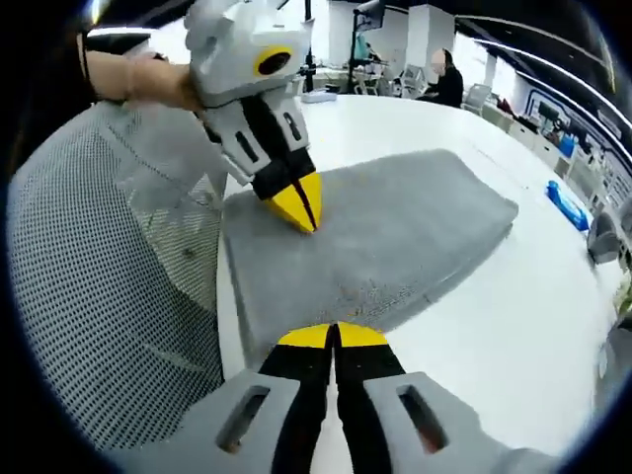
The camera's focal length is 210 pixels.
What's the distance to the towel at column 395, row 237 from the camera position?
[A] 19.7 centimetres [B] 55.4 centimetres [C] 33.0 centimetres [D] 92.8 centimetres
A
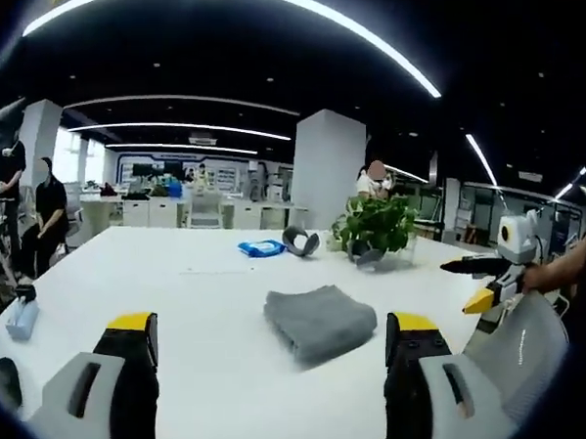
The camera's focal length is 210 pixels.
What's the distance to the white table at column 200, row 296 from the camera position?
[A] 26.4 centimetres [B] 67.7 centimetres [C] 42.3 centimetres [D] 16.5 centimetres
C
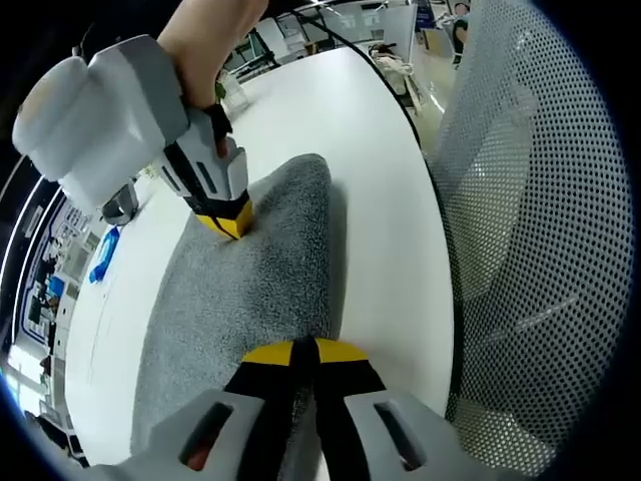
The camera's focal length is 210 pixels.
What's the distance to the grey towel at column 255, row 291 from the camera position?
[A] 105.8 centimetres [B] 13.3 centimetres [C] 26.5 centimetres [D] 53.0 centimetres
B
